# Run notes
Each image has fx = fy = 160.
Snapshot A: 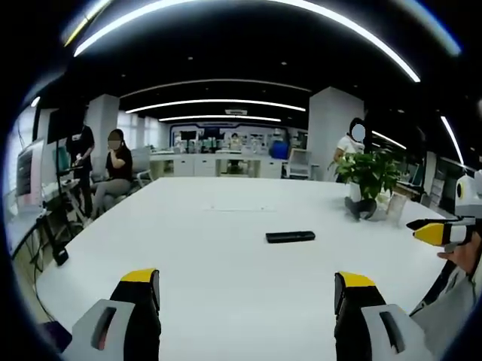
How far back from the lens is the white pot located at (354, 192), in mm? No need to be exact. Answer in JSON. {"value_mm": 650}
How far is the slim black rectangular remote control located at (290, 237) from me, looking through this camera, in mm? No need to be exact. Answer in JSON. {"value_mm": 428}
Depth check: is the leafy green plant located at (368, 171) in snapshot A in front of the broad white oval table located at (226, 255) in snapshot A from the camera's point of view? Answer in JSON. {"value": false}
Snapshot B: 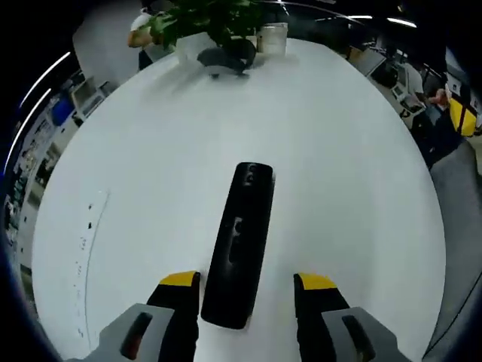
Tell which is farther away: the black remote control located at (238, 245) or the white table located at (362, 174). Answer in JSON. {"value": "white table"}
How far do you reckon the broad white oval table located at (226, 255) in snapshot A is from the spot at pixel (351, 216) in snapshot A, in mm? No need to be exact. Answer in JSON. {"value_mm": 561}
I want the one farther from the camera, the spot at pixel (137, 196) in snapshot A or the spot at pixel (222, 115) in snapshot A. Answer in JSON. {"value": "spot at pixel (222, 115) in snapshot A"}
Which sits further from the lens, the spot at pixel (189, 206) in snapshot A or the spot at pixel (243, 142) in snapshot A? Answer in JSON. {"value": "spot at pixel (243, 142) in snapshot A"}
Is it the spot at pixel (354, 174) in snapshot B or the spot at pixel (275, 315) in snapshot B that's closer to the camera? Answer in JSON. {"value": "spot at pixel (275, 315) in snapshot B"}
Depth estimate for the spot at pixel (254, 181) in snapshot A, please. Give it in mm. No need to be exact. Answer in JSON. {"value_mm": 1067}
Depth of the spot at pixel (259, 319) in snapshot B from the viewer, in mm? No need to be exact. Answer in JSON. {"value_mm": 113}
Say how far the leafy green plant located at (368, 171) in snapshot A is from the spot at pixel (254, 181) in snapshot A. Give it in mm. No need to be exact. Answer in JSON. {"value_mm": 708}
